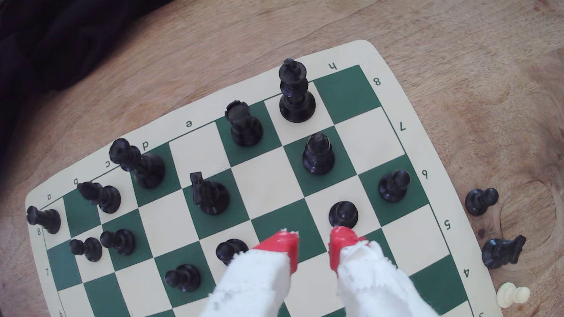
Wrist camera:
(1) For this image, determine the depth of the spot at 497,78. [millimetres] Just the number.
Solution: 247
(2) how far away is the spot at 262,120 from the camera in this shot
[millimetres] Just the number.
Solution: 251
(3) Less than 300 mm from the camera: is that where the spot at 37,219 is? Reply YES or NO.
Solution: YES.
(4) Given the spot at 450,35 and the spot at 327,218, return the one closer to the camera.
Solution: spot at 327,218
